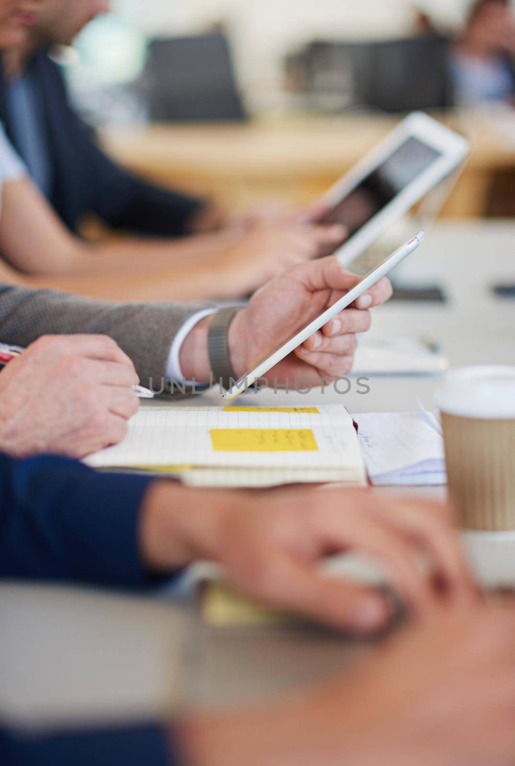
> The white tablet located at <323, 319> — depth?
34.2 inches
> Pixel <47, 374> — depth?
32.2 inches
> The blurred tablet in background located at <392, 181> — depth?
49.9 inches
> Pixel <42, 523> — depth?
27.4 inches
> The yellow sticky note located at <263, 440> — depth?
32.9 inches
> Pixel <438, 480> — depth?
31.6 inches
